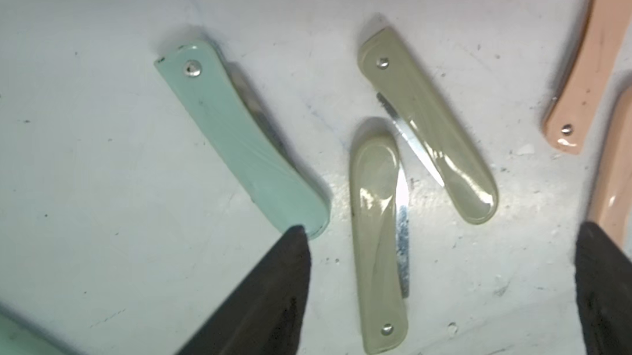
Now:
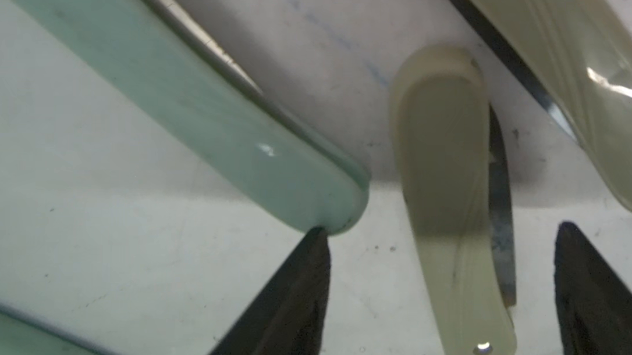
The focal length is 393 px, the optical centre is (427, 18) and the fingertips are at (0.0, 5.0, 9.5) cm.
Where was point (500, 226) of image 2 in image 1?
[401, 237]
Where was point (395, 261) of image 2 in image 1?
[338, 270]
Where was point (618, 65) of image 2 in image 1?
[459, 144]
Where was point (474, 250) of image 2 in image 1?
[386, 250]
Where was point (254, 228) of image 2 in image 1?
[251, 246]
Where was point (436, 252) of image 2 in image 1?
[366, 249]
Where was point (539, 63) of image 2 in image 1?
[424, 140]
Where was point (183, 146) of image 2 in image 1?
[234, 180]
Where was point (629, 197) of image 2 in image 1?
[465, 212]
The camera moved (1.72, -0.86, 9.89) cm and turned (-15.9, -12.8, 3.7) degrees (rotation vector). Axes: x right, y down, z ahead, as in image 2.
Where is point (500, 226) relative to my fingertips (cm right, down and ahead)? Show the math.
Same point in image 1: (401, 237)
Lens distortion: small
With the camera's turn undone = (401, 237) rotated by (15.9, 12.8, -3.7) degrees = (498, 110)
Shift in y = 110 − 226 = -116 px
Pixels from centre = 110 − 18 = 92 px
Depth = (focal length × move down − pixels from centre × move ahead) / shift = (393 × (-0.86) − 92 × 9.89) / (-116) = (-337.98 − 909.88) / (-116) = -1247.86 / (-116) = 10.8 cm
Right of the camera ≈ 2.0 cm
Down from the camera ≈ 5.4 cm
From the fingertips = (right, down, depth) − fingertips = (2.0, 5.4, 10.8) − (0.0, 5.0, 9.5) = (2.0, 0.4, 1.3) cm
Would closing now pinch that exact spot? maybe
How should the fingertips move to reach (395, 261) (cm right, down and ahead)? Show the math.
Same point in image 1: (338, 270)
Lens distortion: small
With the camera's turn undone = (338, 270) rotated by (15.9, 12.8, -3.7) degrees = (444, 135)
Shift in y = 135 − 261 = -126 px
Pixels from centre = 135 − 18 = 117 px
Depth = (focal length × move down − pixels from centre × move ahead) / shift = (393 × (-0.86) − 117 × 9.89) / (-126) = (-337.98 − 1157.13) / (-126) = -1495.11 / (-126) = 11.9 cm
Right of the camera ≈ -1.0 cm
Down from the camera ≈ 6.9 cm
From the fingertips = (right, down, depth) − fingertips = (-1.0, 6.9, 11.9) − (0.0, 5.0, 9.5) = (-1.0, 1.9, 2.4) cm
Would closing now pinch that exact spot? no
